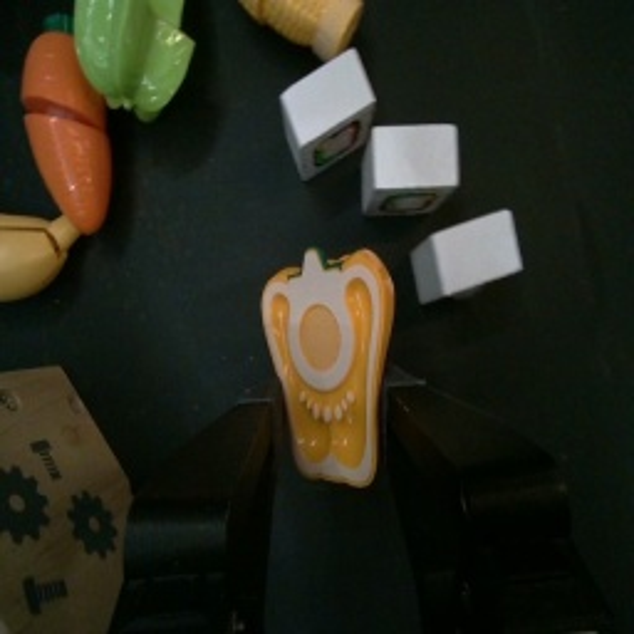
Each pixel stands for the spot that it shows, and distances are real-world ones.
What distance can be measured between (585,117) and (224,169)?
183mm

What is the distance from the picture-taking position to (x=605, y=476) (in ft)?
0.630

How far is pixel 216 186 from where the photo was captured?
7.60 inches

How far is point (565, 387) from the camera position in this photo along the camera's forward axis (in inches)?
7.56

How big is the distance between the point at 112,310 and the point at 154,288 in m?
0.023

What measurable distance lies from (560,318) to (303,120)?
145 mm

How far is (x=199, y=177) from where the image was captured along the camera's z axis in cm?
19.3

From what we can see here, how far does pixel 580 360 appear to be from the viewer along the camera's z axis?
0.631ft

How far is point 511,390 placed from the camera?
0.630 feet

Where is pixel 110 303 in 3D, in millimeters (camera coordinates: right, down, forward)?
(-104, -6, 193)

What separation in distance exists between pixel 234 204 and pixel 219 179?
12 millimetres

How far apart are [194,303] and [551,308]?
0.583 feet

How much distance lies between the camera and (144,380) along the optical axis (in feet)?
0.631

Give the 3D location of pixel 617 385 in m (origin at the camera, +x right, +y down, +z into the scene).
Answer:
(0.150, 0.025, 0.192)

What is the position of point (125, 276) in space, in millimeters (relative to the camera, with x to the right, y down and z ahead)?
(-96, -16, 193)

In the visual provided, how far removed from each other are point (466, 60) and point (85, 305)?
8.38 inches

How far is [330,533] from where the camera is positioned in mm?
191

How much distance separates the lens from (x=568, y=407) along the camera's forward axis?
0.630 ft
